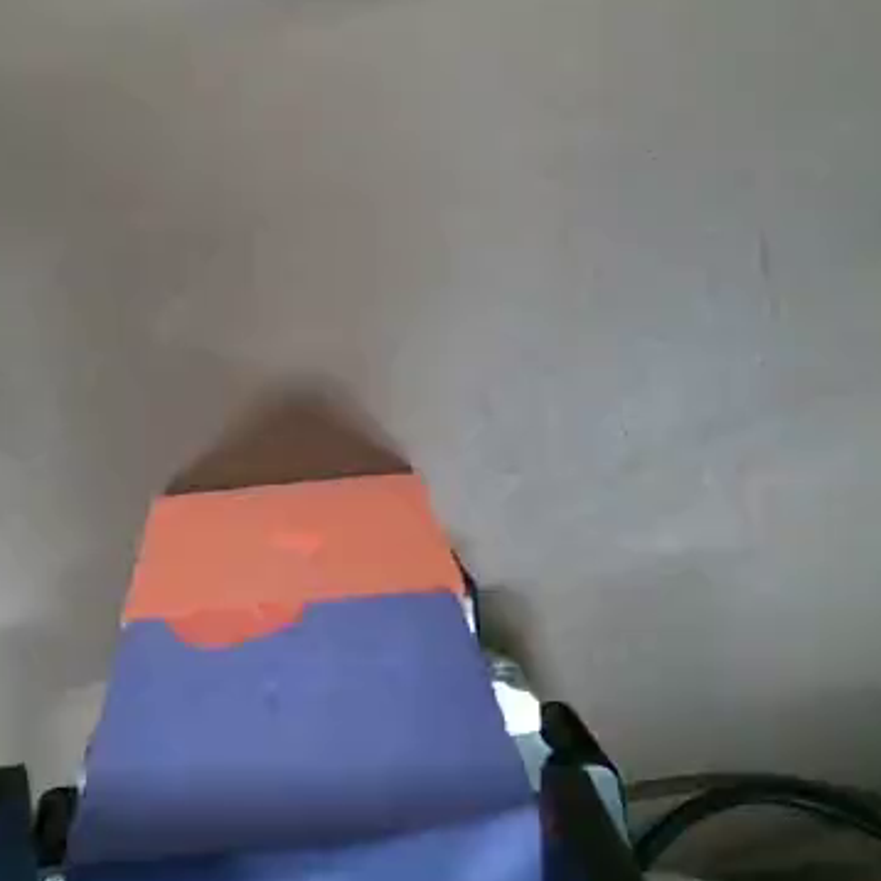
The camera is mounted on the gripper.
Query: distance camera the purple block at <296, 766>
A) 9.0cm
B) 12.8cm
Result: B
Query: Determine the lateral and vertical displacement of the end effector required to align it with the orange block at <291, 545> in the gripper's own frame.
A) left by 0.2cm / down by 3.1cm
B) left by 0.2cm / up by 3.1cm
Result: B
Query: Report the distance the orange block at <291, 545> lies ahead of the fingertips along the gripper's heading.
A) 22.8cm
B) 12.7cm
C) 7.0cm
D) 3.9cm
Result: D
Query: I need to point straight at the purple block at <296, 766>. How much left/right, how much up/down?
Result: right by 0.2cm / up by 1.5cm
